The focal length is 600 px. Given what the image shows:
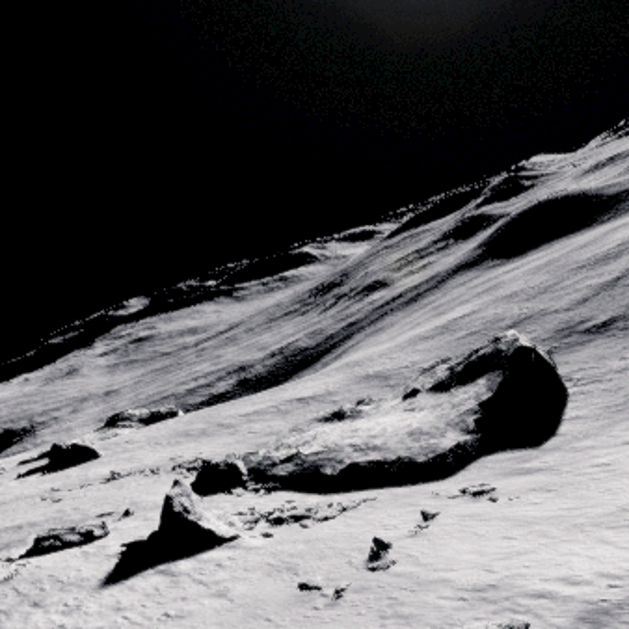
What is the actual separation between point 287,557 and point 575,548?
36.0 ft

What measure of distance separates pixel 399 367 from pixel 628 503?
53774 millimetres

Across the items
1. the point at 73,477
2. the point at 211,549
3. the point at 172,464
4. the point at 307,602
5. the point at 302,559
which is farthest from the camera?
the point at 73,477

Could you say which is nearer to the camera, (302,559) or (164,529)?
(302,559)

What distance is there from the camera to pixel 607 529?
18886mm

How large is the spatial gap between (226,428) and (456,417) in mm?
34447

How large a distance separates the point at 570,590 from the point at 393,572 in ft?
20.0

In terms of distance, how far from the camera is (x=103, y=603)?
20908 mm

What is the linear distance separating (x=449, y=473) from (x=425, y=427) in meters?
6.54

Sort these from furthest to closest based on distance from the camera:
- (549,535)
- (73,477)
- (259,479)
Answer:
(73,477)
(259,479)
(549,535)

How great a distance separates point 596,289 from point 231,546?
6110 centimetres

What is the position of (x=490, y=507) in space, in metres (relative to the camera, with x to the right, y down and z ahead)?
(7.74, 8.54, 24.49)

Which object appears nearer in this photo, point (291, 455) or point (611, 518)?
point (611, 518)

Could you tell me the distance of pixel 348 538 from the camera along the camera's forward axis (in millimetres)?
23746

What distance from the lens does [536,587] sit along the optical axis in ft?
52.4

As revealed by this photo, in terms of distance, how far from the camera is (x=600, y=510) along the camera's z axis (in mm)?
20766

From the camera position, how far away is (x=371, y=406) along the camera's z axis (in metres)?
54.4

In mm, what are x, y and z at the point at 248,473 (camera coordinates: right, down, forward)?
(-4465, 11401, 41661)

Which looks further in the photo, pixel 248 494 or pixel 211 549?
pixel 248 494

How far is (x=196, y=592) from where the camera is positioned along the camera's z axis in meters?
20.5

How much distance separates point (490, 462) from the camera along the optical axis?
33.0 meters

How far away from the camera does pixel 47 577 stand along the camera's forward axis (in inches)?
950

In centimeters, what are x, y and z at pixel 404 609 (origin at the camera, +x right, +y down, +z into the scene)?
(266, 878, 1644)
